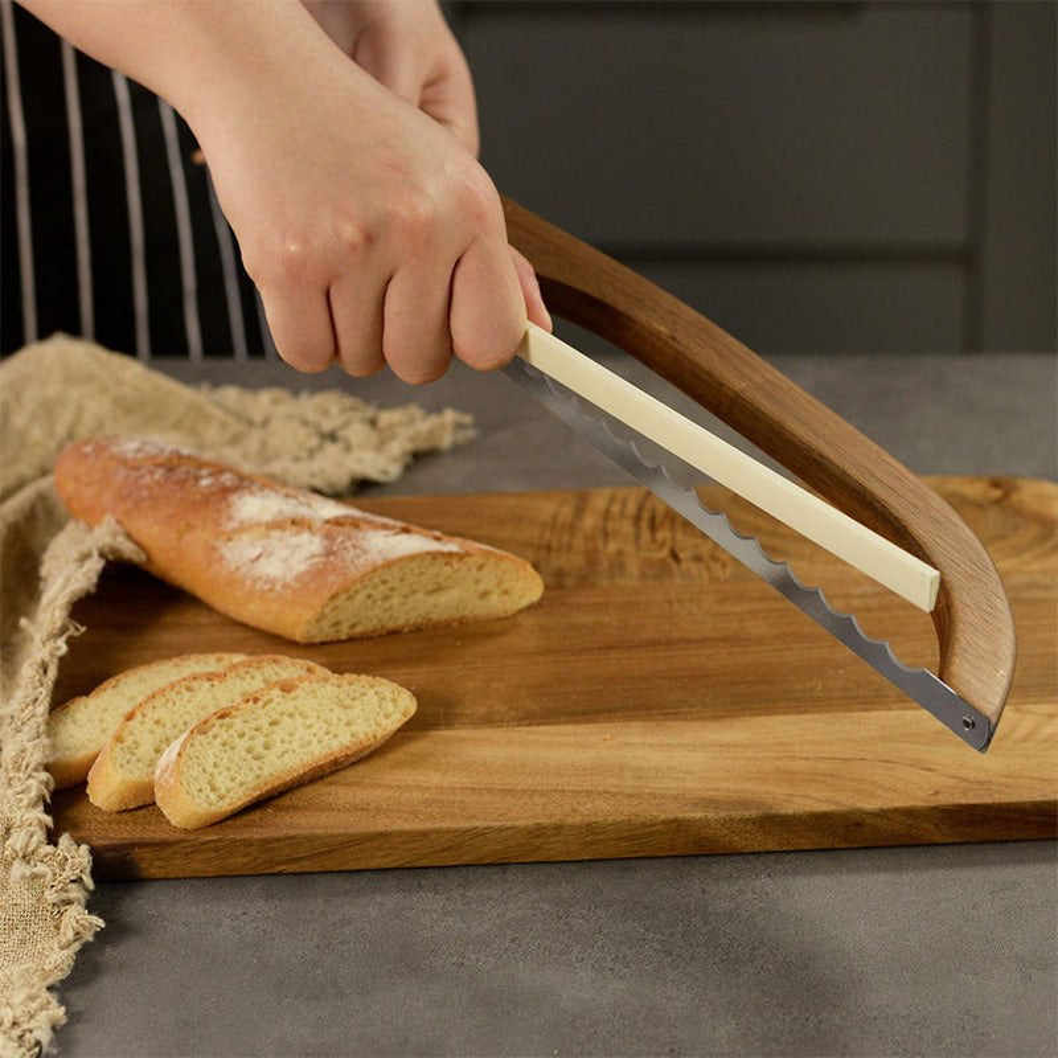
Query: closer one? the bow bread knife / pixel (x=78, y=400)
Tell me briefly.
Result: The bow bread knife, I think.
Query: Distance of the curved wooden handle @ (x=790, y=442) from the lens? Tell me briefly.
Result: About 27.7 inches.
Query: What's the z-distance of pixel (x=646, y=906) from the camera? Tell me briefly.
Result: About 25.0 inches from the camera.
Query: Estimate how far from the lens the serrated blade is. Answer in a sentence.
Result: It's 25.2 inches away.
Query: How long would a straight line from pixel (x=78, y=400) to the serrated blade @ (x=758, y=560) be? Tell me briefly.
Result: Estimated: 19.8 inches.
